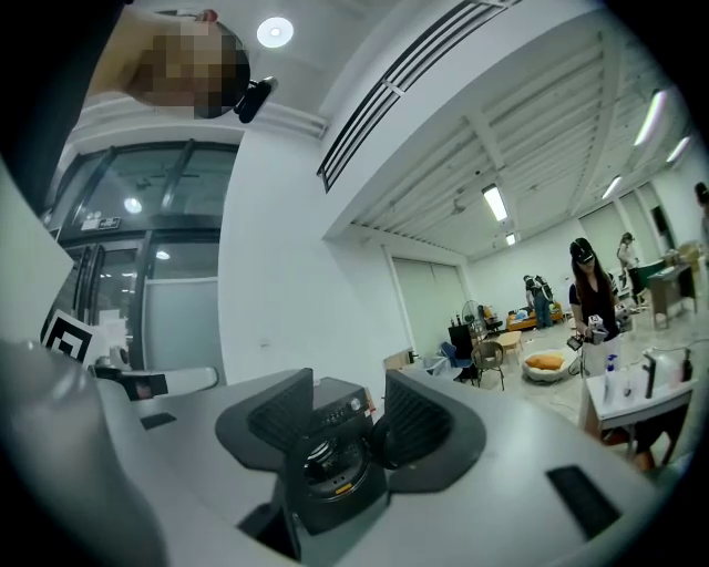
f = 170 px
[request] How far does the point at (326, 303) lie from the point of view of this shot? [centimetres] Just the number.
[reply] 175
[request] Is the point at (492, 272) more than 200 centimetres from where the picture was taken?
[reply] Yes
[request] How far do you reckon the point at (340, 235) is from the point at (415, 194)? [centimetres] Just the number.
[reply] 108
[request] Guess how far the point at (424, 303) is from the lens. [centimetres] Just the number.
[reply] 309
[request] How far is the point at (410, 151) from me, looking through this camera? [centimetres] Just the number.
[reply] 100
[request] Estimate depth: the point at (415, 194). [centimetres] Just the number.
[reply] 182
[request] What's the depth of the point at (499, 291) in this frame? [centimetres] Just the number.
[reply] 419
